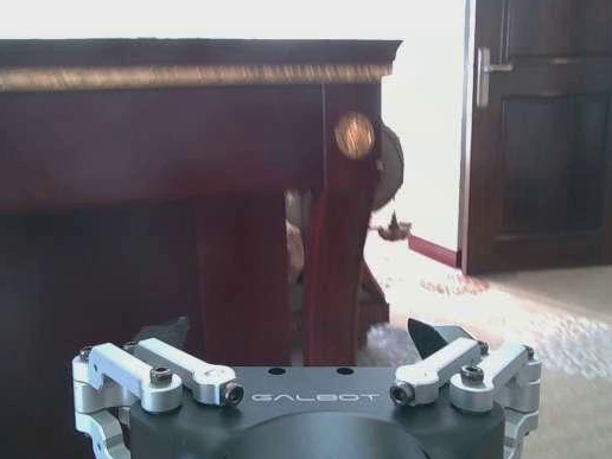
What is the depth value of the spot at pixel (563, 11)? Answer in meters. -> 1.97
How far is the spot at pixel (584, 63) from me, looking through this camera? Answer in meters. -> 2.03
what is distance of the spot at pixel (503, 74) to the camera
Answer in meters. -> 1.99
What's the depth to the spot at pixel (523, 240)? Answer in meters. -> 2.16
How far is the spot at pixel (311, 68) from where the picture was taken? Answer in meters. -> 0.46
If you measured from the camera, would the spot at pixel (307, 71) or the spot at pixel (573, 72) be closer? -> spot at pixel (307, 71)
